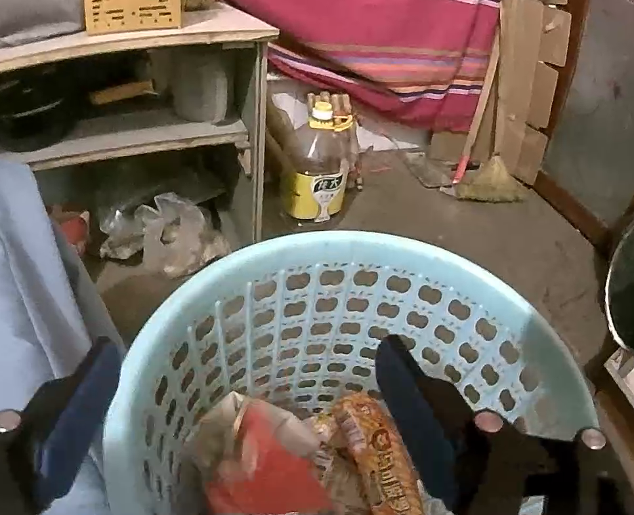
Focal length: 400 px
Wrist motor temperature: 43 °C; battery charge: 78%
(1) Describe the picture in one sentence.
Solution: A gripper is held over a plastic basket with some wrappers in it, in a room with a shelf, a big bottle and a broom on the floor behind.
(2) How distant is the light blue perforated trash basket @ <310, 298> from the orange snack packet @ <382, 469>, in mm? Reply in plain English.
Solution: Just about 150 mm.
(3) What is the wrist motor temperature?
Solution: 43 °C
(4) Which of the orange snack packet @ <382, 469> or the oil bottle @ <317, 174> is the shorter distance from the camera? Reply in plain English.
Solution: The orange snack packet, by the look of it.
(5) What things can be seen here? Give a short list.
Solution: Basket, wrappers, shelf, bottle, broom, cloth, gripper
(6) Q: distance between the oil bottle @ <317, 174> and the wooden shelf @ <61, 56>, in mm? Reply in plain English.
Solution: That's roughly 638 mm.
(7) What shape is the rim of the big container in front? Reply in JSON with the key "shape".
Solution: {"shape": "round"}
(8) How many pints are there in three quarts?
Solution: There are six pints in three quarts.
